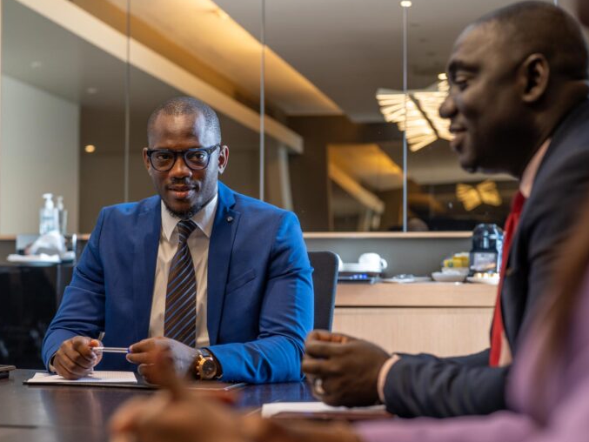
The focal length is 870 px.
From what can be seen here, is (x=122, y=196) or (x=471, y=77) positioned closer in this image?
(x=471, y=77)

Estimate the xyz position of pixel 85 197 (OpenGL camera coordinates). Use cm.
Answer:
(-118, 13, -495)

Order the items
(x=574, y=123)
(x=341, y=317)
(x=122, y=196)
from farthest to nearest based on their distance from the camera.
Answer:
1. (x=122, y=196)
2. (x=341, y=317)
3. (x=574, y=123)

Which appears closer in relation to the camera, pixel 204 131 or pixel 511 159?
pixel 511 159

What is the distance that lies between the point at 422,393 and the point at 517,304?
0.18 metres

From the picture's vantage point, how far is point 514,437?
0.77 meters

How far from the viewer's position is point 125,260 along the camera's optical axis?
238 cm

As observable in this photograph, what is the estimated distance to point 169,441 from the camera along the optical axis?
608 mm

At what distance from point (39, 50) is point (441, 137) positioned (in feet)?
7.53

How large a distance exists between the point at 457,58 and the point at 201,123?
1.17 metres

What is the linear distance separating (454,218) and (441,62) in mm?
837

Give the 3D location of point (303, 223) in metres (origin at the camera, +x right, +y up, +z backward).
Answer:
(0.05, -0.01, -4.73)

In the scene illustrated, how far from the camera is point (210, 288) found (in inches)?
90.5

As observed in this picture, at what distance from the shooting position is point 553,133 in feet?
4.14

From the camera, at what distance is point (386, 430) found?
808 mm

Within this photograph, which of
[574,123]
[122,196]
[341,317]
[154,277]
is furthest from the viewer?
[122,196]

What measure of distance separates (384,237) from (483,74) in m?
3.41

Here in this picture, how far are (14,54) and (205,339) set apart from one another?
10.5 ft

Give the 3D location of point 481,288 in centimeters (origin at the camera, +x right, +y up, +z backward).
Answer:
(87, -31, -406)

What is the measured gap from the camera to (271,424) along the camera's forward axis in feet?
2.26

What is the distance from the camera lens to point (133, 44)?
4.97m

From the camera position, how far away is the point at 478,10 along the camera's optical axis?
15.0 feet
